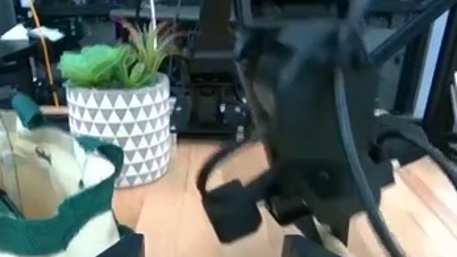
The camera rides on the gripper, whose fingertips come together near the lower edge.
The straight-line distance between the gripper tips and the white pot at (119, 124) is 17 inches.
